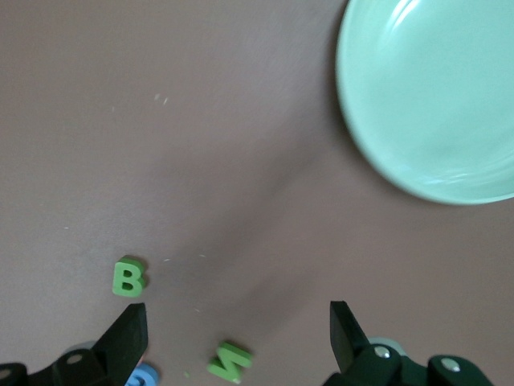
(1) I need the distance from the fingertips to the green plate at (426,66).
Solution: My estimate: 8.2 in.
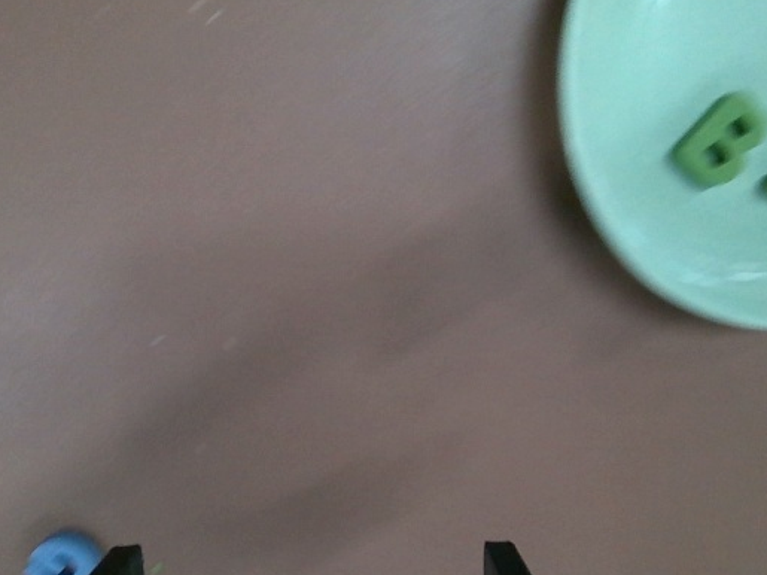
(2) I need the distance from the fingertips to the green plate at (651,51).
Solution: My estimate: 8.6 in.
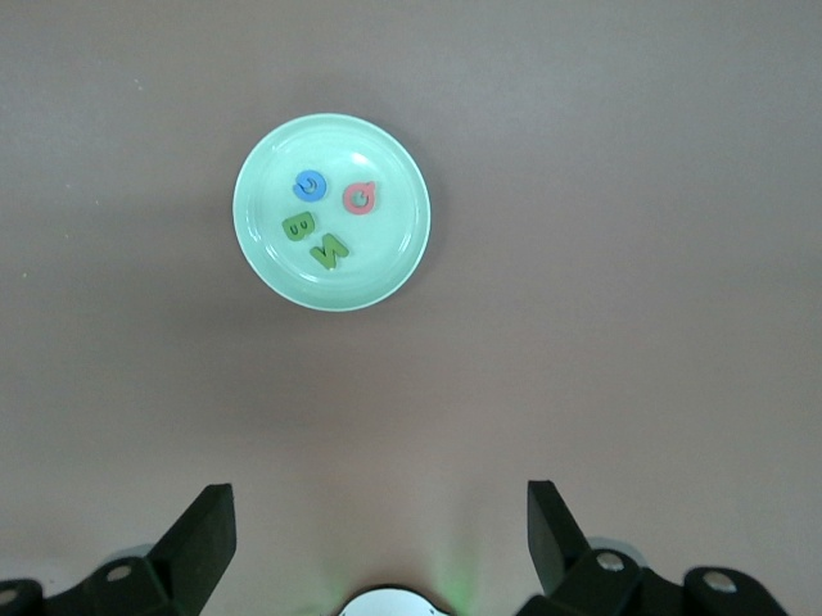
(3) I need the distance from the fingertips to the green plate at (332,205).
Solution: My estimate: 15.8 in.
